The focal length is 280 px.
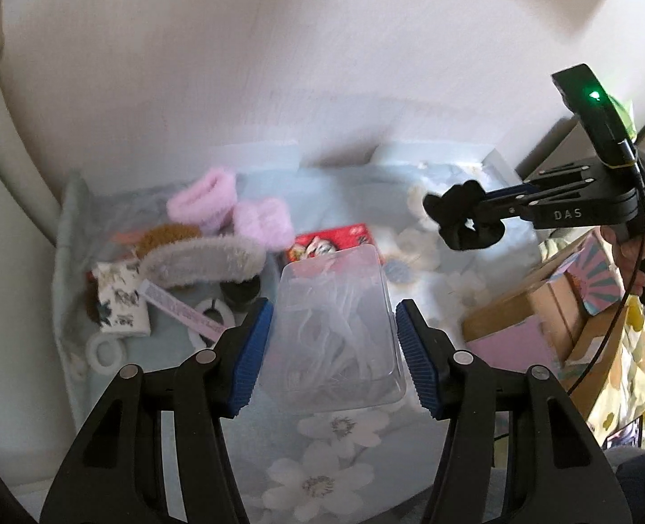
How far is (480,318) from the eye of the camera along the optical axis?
0.819 ft

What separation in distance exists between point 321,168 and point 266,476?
36.9cm

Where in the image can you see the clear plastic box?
[335, 328]

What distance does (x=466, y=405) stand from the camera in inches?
2.10

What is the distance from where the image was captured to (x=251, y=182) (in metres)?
0.347

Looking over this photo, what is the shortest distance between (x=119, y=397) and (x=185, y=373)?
2.3 cm

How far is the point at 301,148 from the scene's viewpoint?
13.23 inches

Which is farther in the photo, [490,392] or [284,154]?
[284,154]

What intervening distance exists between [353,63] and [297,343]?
27.6cm

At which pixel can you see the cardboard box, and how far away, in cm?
(528,314), 19.1 cm

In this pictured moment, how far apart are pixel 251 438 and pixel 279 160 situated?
32.2 cm

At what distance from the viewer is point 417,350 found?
0.082m

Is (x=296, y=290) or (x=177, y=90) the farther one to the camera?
(x=177, y=90)

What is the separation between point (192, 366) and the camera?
69mm

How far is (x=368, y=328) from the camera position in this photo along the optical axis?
100 mm

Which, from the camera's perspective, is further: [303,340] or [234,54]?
[234,54]

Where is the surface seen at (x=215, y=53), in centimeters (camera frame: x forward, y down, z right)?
(19.8, -20.3, -10.8)

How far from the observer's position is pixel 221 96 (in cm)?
24.7

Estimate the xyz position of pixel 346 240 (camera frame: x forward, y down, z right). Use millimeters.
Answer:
(285, -22, 25)
